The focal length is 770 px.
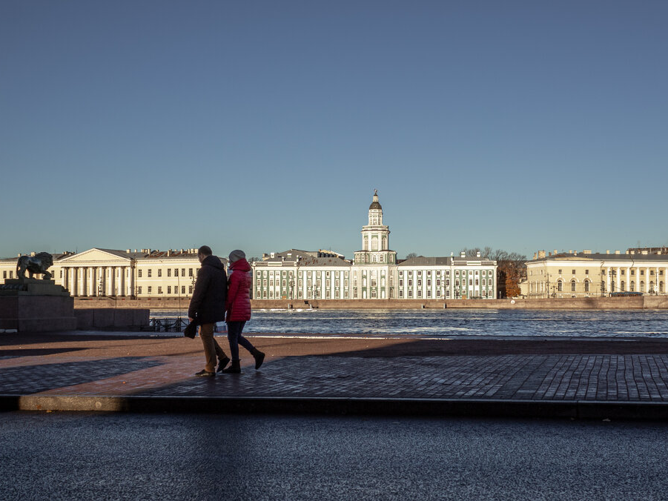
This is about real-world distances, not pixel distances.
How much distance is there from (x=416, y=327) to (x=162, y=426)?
39.5 metres

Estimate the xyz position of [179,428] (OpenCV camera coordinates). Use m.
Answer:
(-1.41, 1.62, 7.11)

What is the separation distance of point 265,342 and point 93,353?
4.73m

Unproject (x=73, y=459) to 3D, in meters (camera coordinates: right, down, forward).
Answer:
(-1.92, 1.55, 5.81)

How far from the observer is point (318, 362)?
1227 cm

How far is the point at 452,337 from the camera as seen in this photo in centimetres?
2064

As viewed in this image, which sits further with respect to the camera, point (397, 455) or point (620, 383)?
point (620, 383)

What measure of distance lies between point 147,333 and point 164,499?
67.5 ft

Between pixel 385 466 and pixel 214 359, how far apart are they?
4.96m

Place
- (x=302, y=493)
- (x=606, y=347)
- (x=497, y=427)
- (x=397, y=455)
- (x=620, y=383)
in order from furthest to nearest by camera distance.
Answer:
1. (x=606, y=347)
2. (x=620, y=383)
3. (x=497, y=427)
4. (x=397, y=455)
5. (x=302, y=493)

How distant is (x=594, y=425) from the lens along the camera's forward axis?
6977 mm

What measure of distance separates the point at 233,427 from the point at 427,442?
1.86 m

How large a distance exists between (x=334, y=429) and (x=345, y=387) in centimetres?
188

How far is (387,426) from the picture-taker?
709 centimetres

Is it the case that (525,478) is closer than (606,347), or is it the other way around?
(525,478)

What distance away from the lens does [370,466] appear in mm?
5467

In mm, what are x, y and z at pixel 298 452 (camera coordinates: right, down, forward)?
(-274, 1562, 6003)

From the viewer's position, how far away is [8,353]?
14717mm

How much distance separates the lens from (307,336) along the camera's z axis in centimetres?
2184

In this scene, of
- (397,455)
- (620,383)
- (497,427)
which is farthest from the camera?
(620,383)

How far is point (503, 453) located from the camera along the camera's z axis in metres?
5.87

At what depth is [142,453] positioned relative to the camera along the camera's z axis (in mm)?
6021

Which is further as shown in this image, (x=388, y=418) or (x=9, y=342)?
(x=9, y=342)
